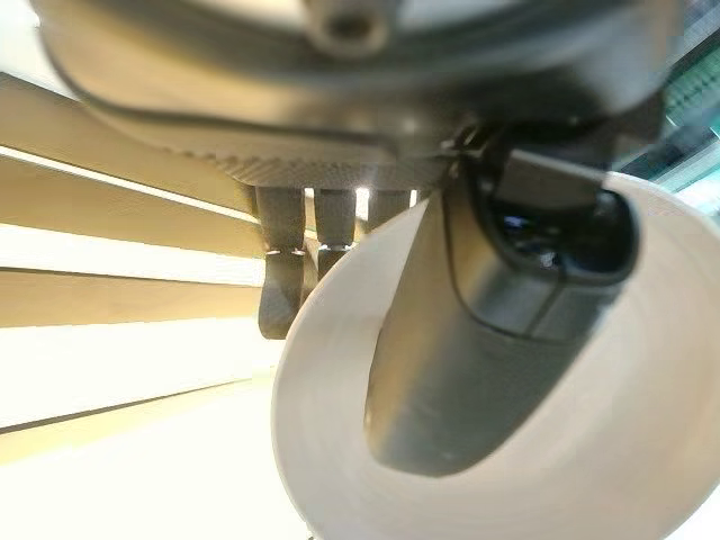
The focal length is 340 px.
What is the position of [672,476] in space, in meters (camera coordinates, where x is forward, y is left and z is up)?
(0.131, -0.114, -0.074)

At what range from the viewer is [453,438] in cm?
7.8

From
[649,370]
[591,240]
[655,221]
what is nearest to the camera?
[591,240]

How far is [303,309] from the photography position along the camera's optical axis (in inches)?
3.59

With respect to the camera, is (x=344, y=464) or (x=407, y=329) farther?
(x=344, y=464)

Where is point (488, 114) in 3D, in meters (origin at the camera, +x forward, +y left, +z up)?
(0.053, -0.017, 0.027)

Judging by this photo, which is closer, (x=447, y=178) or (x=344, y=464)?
(x=447, y=178)

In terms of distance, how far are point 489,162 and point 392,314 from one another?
0.040 meters

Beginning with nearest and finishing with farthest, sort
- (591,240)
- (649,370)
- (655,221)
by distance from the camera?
(591,240)
(655,221)
(649,370)

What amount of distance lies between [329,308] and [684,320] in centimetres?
12.7

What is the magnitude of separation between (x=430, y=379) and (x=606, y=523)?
0.130 metres

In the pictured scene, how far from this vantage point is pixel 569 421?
147 mm

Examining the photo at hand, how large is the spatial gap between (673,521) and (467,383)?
0.420 ft

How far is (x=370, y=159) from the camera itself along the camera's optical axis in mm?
65

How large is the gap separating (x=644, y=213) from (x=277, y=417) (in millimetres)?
119

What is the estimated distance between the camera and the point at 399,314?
0.250 ft

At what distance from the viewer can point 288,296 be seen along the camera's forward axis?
0.402ft

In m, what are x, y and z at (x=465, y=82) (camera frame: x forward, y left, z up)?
(0.050, -0.013, 0.029)

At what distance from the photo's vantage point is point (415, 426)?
0.080 m

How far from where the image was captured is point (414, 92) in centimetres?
5.1

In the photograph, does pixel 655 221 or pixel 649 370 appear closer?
pixel 655 221

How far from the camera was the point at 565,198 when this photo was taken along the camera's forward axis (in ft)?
0.180

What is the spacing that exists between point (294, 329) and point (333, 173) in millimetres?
43
